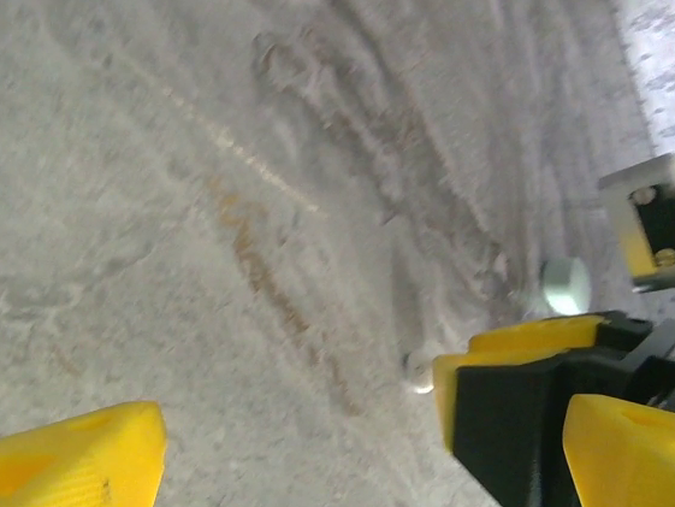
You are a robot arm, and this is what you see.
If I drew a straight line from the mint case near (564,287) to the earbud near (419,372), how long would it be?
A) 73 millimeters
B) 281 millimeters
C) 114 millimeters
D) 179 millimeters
D)
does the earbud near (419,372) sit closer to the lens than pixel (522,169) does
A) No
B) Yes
B)
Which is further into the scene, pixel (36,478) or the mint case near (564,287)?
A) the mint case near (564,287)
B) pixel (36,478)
A)
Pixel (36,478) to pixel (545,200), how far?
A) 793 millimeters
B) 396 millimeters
B)
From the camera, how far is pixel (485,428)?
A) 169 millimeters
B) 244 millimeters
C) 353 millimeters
A)
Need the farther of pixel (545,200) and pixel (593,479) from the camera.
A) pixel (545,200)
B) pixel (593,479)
A)
